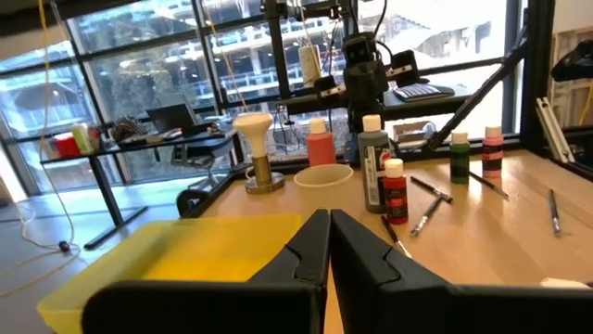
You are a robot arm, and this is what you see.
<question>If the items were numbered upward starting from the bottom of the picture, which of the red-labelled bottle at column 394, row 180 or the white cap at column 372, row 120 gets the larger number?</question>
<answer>the white cap</answer>
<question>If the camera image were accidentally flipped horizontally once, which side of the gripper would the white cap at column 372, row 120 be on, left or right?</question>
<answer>left</answer>
